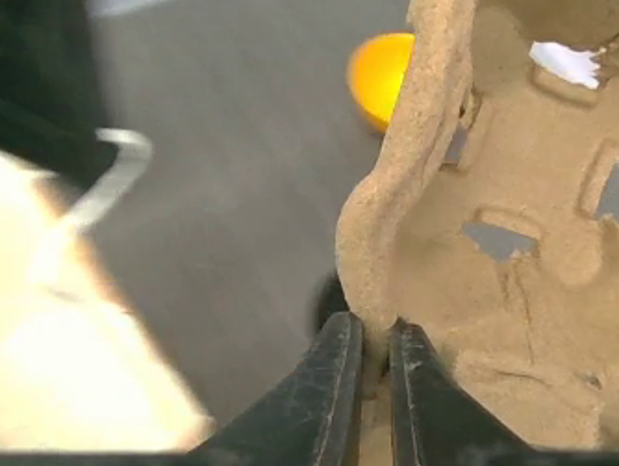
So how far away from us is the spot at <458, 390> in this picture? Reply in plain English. The depth of the spot at <458, 390> is 100 mm.
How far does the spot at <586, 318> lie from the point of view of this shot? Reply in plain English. The estimated depth of the spot at <586, 318> from the camera is 166 mm.
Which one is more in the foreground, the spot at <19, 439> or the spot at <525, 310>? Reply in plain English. Looking at the spot at <19, 439> and the spot at <525, 310>, what sits nearer the lens is the spot at <525, 310>.
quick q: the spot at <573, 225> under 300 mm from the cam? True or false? True.
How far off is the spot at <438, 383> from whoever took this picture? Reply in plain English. The spot at <438, 383> appears at a camera distance of 103 mm.
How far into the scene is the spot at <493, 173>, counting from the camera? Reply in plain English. The spot at <493, 173> is at a depth of 167 mm.
